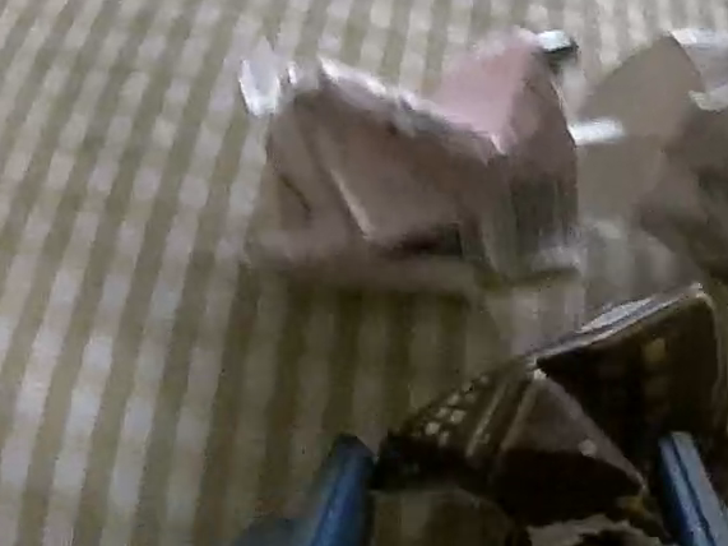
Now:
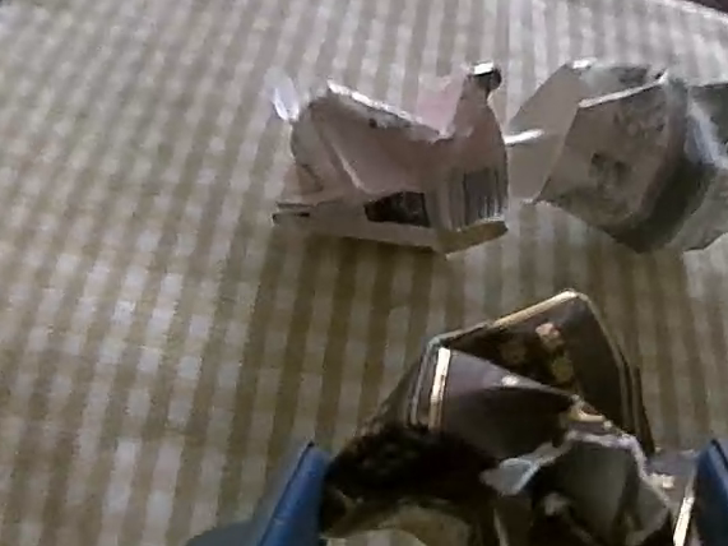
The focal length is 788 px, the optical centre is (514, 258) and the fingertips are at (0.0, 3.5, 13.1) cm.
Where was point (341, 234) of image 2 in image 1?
[340, 284]
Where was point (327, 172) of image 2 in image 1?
[319, 198]
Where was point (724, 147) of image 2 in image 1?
out of view
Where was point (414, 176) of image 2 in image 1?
[448, 201]
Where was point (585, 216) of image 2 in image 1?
[679, 247]
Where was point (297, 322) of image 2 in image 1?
[278, 407]
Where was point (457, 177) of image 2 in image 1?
[505, 193]
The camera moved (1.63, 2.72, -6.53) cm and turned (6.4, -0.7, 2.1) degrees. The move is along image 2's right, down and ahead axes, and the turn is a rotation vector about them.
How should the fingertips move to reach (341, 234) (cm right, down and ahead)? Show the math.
Same point in image 1: (340, 284)
Lens distortion: small
Without the rotation = (340, 284) rotated by (-6.4, 0.7, -2.1) degrees = (351, 379)
Shift in y = 379 - 234 = 145 px
Pixels from centre = 379 - 258 = 121 px
Depth = (focal length · move down - pixels from centre · move ahead) / shift = (788 · 2.72 - 121 · (-6.53)) / 145 = (2143.36 - (-790.13)) / 145 = 2933.49 / 145 = 20.2 cm
Right of the camera = (x - centre x) · depth / focal length = (341 - 514) · 20.2 / 788 = -4.4 cm
Down from the camera = (y - centre y) · depth / focal length = (234 - 258) · 20.2 / 788 = -0.6 cm
From the fingertips = (right, down, depth) - fingertips = (-4.4, -0.6, 20.2) - (0.0, 3.5, 13.1) = (-4.4, -4.1, 7.1) cm
Between the fingers? no
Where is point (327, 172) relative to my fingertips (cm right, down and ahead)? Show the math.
Same point in image 1: (319, 198)
Lens distortion: small
Without the rotation = (319, 198) rotated by (-6.4, 0.7, -2.1) degrees = (329, 293)
Shift in y = 293 - 172 = 121 px
Pixels from centre = 293 - 258 = 35 px
Depth = (focal length · move down - pixels from centre · move ahead) / shift = (788 · 2.72 - 35 · (-6.53)) / 121 = (2143.36 - (-228.55)) / 121 = 2371.91 / 121 = 19.6 cm
Right of the camera ≈ -4.8 cm
Down from the camera ≈ -2.2 cm
From the fingertips = (right, down, depth) - fingertips = (-4.8, -2.2, 19.6) - (0.0, 3.5, 13.1) = (-4.8, -5.7, 6.5) cm
Between the fingers? no
